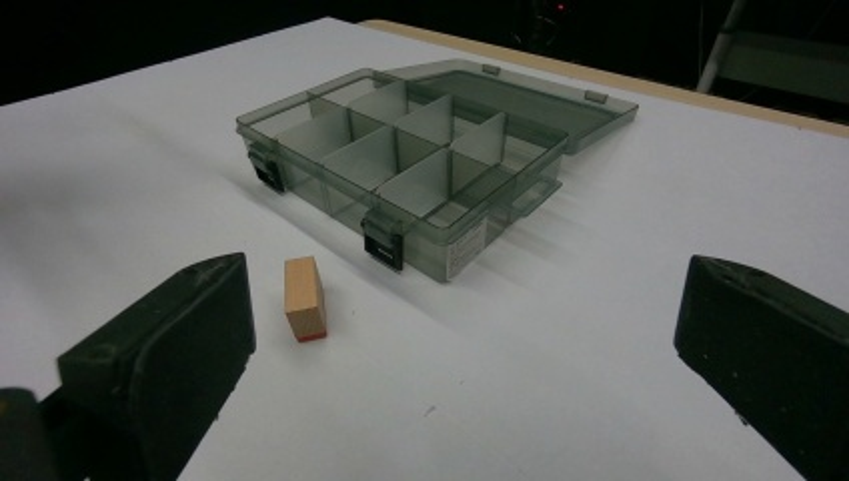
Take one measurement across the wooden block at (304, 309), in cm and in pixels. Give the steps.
Real size ~ 4.0 cm
Edge pixels: (299, 259), (308, 339)
Apparent size = sqrt((308 - 299)**2 + (339 - 259)**2) = 81 px
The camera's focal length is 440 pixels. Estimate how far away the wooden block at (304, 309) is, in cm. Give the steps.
Distance from the camera = focal length * real size / apparent size = 440 * 4.0 / 81 = 21.7 cm
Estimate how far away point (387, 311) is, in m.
0.226
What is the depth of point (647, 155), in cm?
33.6
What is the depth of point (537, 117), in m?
0.383
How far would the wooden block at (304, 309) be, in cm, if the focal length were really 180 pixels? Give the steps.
Distance from the camera = focal length * real size / apparent size = 180 * 4.0 / 81 = 8.9 cm
